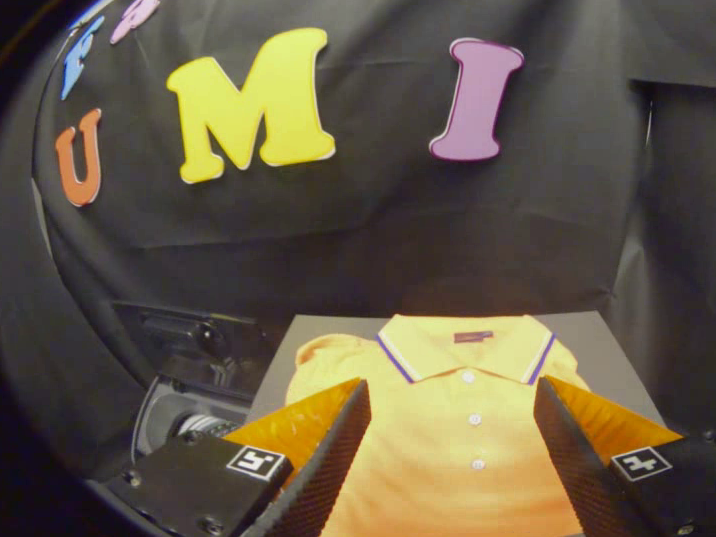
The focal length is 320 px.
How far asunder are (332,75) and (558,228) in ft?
1.837

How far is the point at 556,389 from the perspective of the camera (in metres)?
0.115

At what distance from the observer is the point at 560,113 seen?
1.443ft

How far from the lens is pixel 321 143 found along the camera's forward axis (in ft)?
1.843

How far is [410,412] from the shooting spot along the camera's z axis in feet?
0.695

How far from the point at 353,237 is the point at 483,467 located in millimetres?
588

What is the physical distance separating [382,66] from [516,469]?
2.113 feet

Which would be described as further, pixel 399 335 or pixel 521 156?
pixel 521 156

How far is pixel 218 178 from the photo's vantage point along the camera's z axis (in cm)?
62.8

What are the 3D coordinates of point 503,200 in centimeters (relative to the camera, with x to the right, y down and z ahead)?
(28.9, -16.1, 59.3)

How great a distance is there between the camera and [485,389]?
0.684 feet

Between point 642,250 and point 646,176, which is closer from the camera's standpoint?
point 646,176

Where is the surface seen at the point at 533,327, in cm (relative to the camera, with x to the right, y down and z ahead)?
(15.2, 6.3, 25.2)

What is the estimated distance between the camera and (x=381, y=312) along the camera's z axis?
2.714 feet

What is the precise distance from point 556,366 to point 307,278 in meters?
0.637

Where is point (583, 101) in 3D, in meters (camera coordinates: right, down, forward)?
(0.377, -0.355, 0.397)

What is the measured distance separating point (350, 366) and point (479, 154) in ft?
1.652

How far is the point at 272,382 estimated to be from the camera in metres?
0.307

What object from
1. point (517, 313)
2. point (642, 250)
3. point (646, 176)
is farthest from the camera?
point (517, 313)

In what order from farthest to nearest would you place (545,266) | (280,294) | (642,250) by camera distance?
(280,294) → (545,266) → (642,250)

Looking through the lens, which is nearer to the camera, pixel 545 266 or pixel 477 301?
pixel 545 266

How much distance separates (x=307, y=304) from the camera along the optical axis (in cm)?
83.3

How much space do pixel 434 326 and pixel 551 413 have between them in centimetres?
21.3
